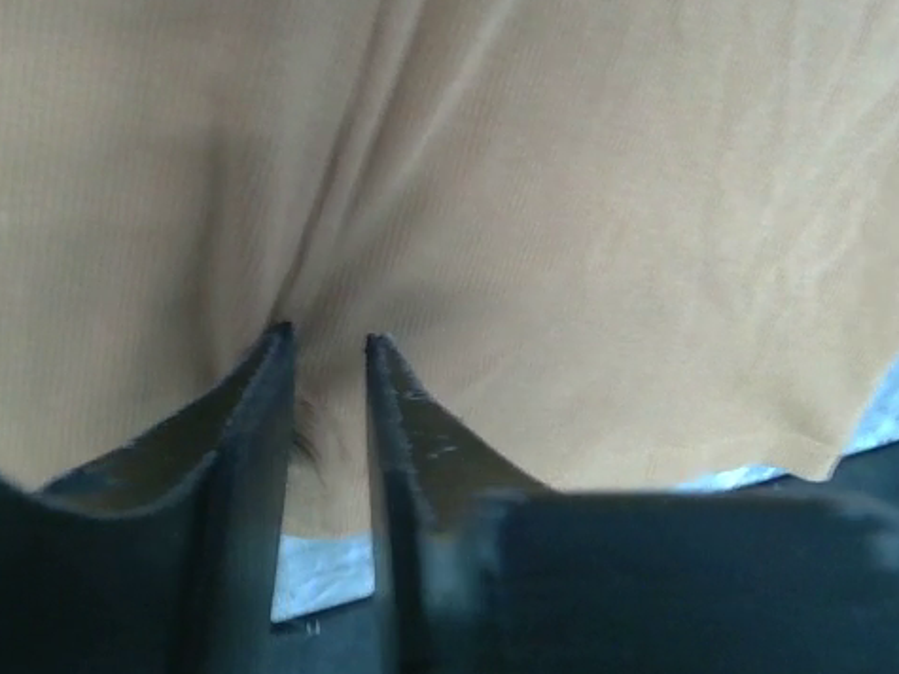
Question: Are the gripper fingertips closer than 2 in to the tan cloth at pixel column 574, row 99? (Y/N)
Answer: N.

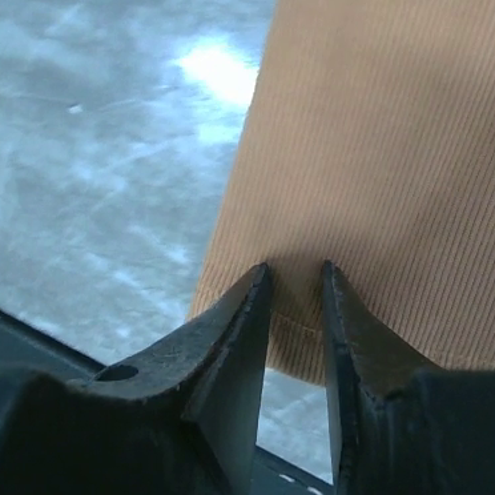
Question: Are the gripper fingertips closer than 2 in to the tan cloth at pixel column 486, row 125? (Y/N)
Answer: N.

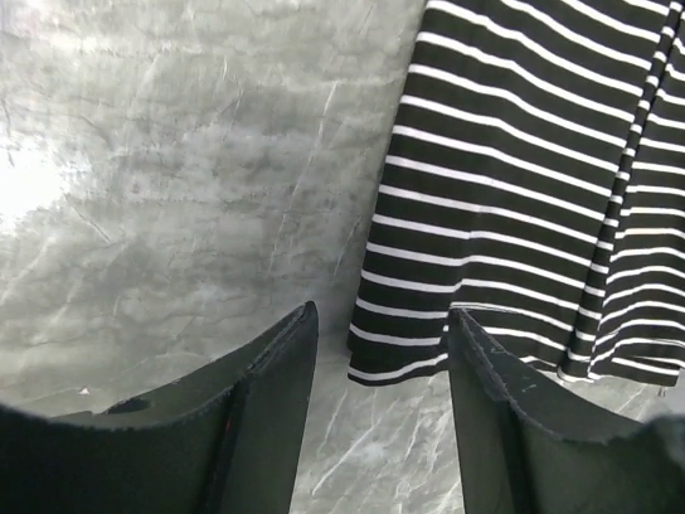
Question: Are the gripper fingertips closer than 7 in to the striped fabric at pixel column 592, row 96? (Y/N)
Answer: Y.

